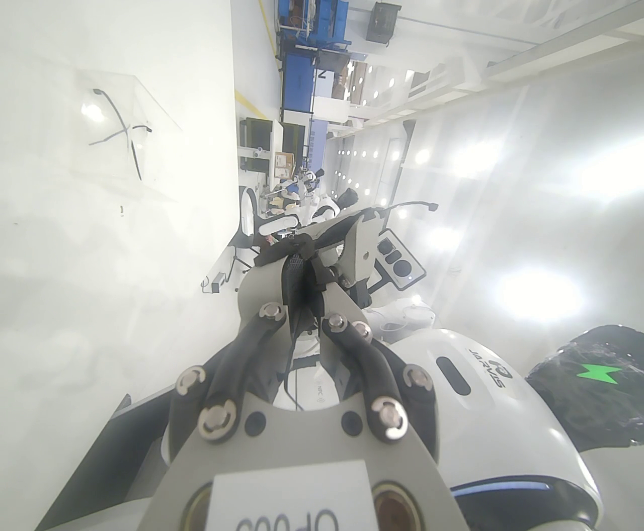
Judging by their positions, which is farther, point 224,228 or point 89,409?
point 224,228

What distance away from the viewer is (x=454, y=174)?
185.80 inches

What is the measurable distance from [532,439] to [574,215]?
14.986 ft

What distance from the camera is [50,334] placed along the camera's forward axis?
0.185 meters

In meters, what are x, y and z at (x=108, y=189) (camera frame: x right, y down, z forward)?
(-0.208, -0.076, 0.233)

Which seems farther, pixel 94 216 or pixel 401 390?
pixel 94 216

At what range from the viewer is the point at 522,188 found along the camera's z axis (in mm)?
3690

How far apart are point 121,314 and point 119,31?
0.300 meters

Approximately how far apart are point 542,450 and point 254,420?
45.3 cm

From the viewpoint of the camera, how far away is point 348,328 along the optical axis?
0.090 meters

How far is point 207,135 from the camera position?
0.465 meters

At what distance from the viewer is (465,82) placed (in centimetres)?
404.6

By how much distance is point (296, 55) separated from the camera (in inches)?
177.18

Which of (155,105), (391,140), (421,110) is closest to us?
(155,105)

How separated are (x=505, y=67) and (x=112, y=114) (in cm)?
583.7

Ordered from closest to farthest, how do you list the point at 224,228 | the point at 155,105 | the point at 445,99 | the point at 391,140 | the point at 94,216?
the point at 94,216 → the point at 155,105 → the point at 224,228 → the point at 445,99 → the point at 391,140

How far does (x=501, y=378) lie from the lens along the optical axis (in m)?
0.355

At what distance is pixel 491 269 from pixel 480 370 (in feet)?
15.911

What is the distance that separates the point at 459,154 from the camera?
4.588 metres

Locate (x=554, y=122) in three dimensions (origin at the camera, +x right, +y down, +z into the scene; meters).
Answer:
(3.636, -2.094, 3.338)

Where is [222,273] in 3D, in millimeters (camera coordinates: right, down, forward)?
(-1065, 117, 2725)

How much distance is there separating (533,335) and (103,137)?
5206 millimetres

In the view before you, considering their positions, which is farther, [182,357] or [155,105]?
[182,357]
